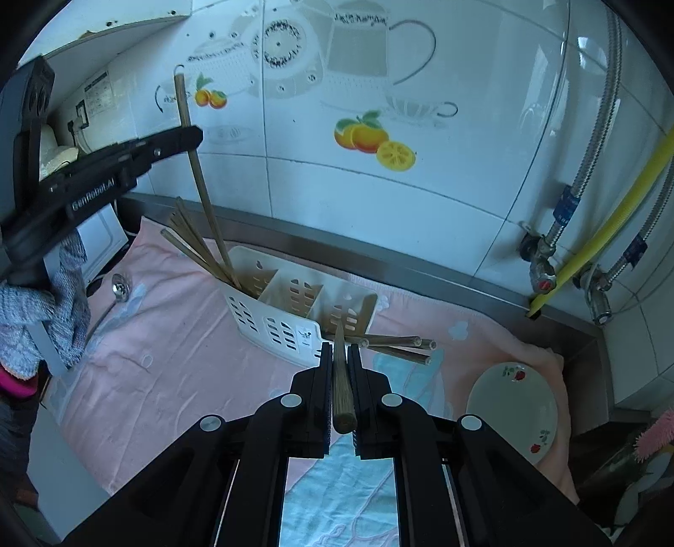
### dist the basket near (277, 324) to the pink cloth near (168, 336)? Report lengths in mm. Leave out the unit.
239

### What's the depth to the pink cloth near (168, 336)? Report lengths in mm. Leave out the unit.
372

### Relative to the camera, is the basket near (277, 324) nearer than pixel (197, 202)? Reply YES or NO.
YES

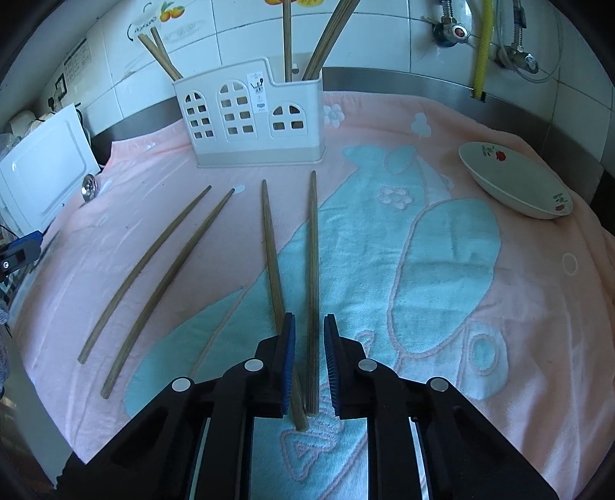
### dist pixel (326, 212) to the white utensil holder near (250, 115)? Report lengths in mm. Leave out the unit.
156

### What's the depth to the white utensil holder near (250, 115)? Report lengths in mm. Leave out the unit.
234

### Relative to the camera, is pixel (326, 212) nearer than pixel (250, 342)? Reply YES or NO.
NO

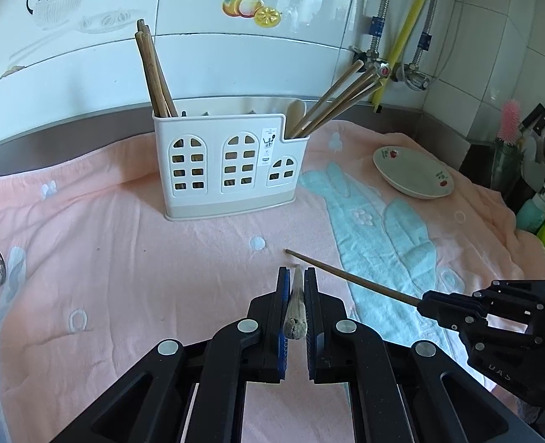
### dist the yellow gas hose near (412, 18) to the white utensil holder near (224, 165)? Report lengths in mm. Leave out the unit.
463

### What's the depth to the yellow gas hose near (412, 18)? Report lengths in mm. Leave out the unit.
327

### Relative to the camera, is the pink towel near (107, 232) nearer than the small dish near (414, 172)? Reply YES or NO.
YES

